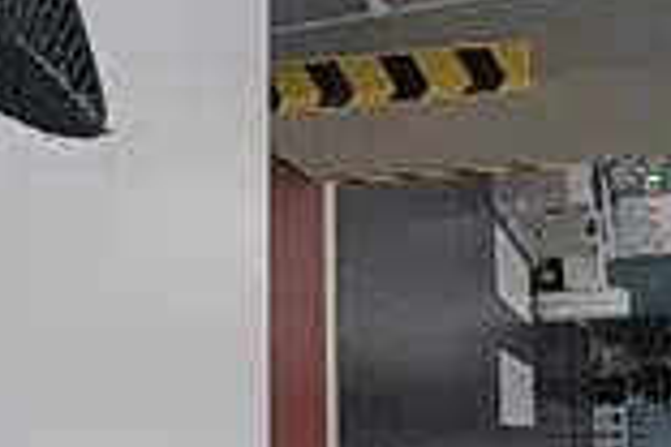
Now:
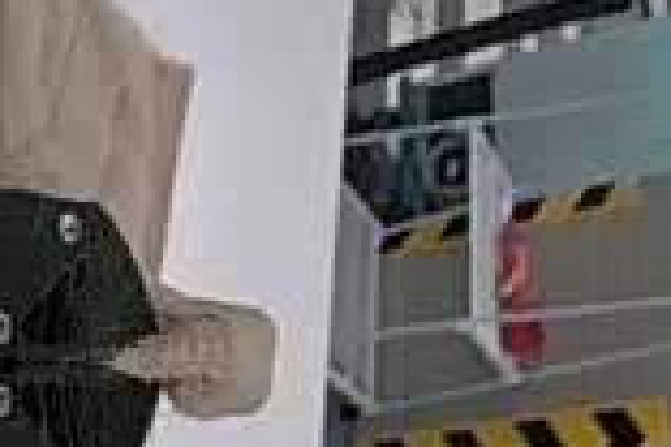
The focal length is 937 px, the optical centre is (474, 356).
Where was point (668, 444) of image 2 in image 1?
[528, 86]
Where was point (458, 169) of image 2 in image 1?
out of view
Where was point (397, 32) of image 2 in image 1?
out of view
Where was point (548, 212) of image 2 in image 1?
out of view
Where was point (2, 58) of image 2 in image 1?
out of view
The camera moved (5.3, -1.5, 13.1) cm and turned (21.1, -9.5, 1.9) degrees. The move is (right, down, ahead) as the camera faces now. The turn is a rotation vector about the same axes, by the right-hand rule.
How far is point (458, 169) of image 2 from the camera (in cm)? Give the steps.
In image 1: out of view, so can't triangulate
Depth ~ 266.1 cm
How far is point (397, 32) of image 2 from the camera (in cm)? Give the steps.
In image 1: out of view, so can't triangulate
Depth ~ 303.0 cm
